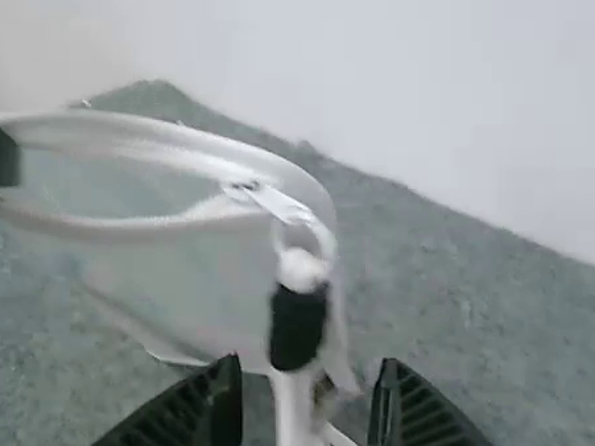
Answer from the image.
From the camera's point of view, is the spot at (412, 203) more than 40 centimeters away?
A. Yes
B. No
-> A
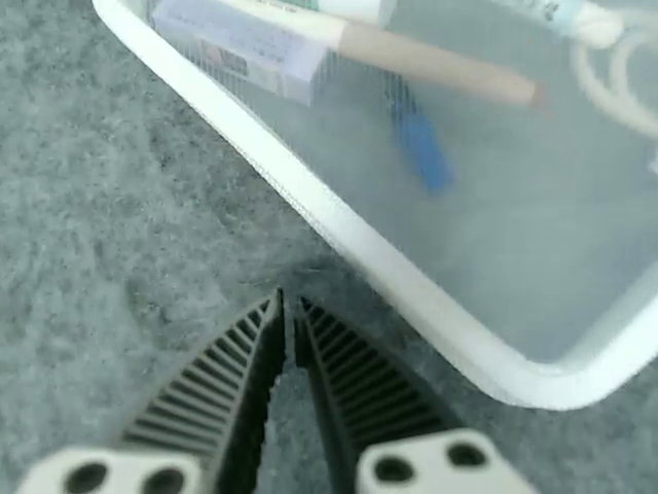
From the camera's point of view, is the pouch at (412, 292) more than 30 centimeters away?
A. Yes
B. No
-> B
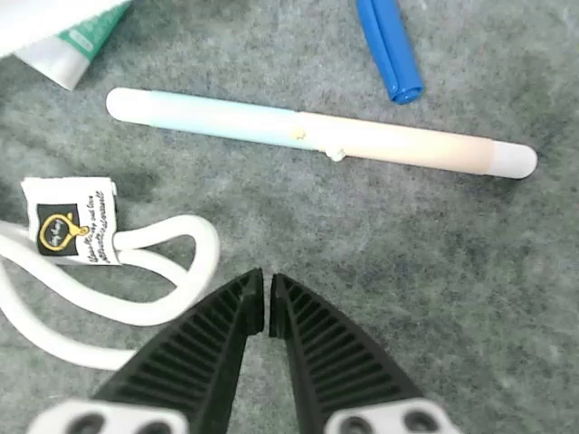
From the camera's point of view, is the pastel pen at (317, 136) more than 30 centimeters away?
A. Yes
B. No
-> B
